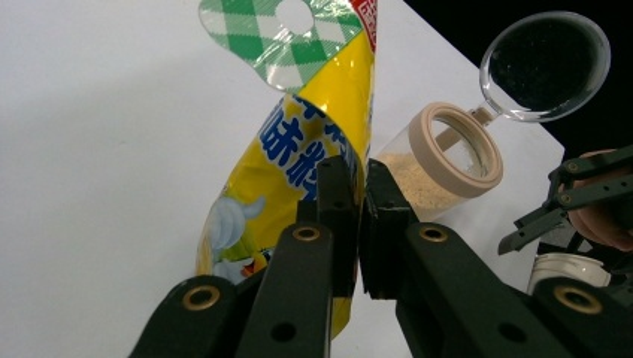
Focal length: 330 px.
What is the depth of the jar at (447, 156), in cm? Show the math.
Actual size ≈ 7.3 cm
Endpoints: (418, 114), (475, 196)
Size in pixels = √((475 - 418)² + (196 - 114)²) = 100 px
Distance = focal length · actual size / size in pixels = 330 · 7.3 / 100 = 24.1 cm
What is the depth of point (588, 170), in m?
0.201
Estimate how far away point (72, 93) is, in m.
0.238
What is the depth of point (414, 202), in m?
0.258
